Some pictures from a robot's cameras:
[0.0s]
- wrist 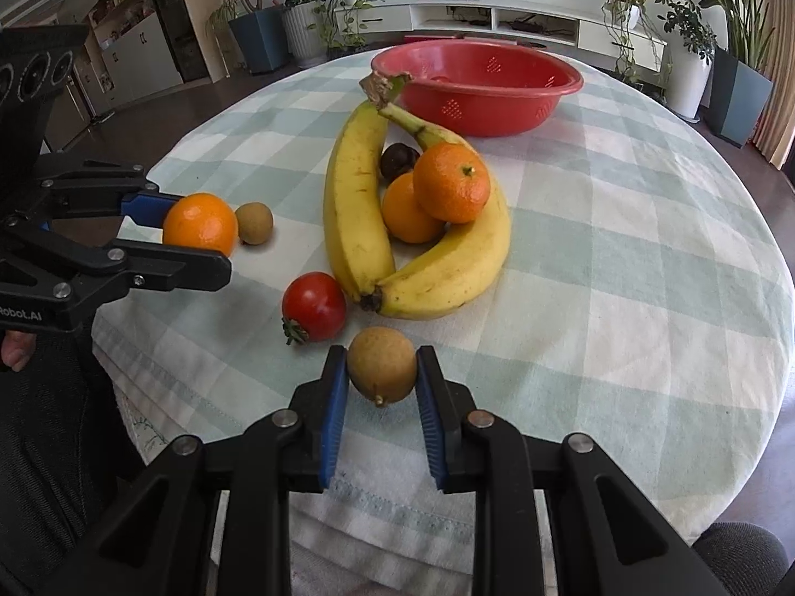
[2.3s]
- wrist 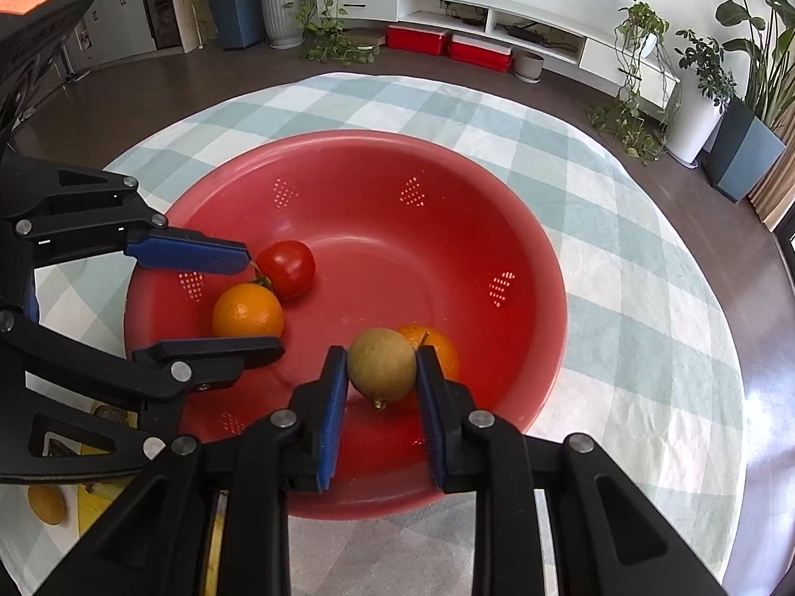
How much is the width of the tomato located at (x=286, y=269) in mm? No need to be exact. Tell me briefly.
The tomato located at (x=286, y=269) has a width of 27 mm.

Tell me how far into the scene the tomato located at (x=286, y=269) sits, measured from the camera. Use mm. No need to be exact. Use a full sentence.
The tomato located at (x=286, y=269) is at a depth of 169 mm.

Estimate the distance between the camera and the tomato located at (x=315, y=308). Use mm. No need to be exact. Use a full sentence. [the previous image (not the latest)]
From where the picture was taken, the tomato located at (x=315, y=308) is about 144 mm away.

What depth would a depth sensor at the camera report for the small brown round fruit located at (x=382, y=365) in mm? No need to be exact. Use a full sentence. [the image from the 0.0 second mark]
In camera coordinates, the small brown round fruit located at (x=382, y=365) has a depth of 105 mm.

